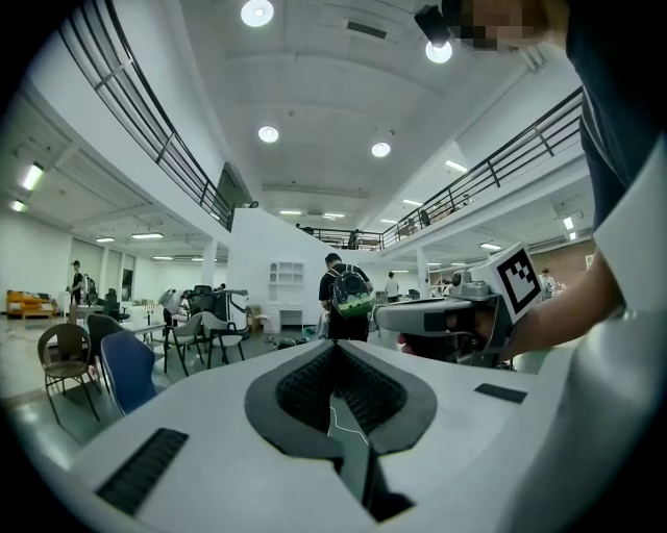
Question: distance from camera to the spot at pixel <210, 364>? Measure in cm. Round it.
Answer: 162 cm

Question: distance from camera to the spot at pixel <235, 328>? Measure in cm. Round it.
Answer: 222 cm

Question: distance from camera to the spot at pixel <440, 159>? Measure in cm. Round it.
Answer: 507 cm

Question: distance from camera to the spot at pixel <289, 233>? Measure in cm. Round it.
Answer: 514 cm

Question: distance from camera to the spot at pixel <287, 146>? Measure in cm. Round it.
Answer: 513 cm

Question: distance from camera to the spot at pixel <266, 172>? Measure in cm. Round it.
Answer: 651 cm

